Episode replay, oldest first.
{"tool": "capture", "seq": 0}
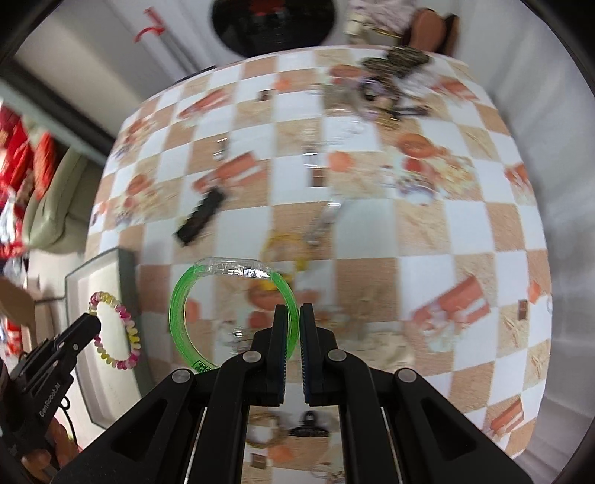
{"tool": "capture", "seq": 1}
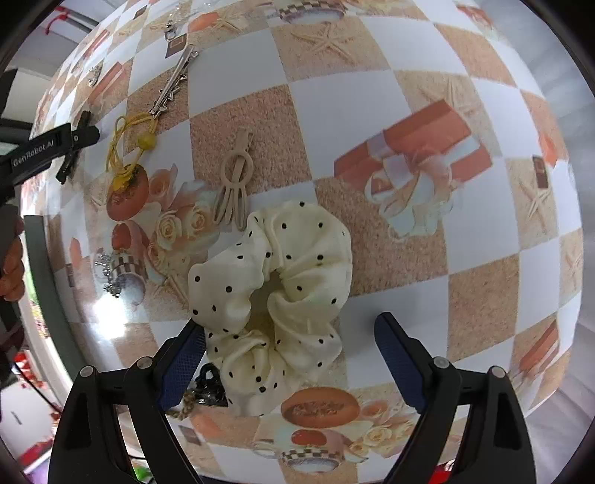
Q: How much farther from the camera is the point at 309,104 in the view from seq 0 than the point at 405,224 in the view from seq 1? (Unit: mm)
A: 166
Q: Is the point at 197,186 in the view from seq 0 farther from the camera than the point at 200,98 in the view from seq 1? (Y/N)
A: Y
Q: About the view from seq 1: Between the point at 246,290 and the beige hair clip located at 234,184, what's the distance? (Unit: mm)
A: 62
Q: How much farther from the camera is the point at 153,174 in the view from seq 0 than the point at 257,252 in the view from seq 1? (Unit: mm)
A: 215
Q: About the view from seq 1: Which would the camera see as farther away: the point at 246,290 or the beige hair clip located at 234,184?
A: beige hair clip located at 234,184
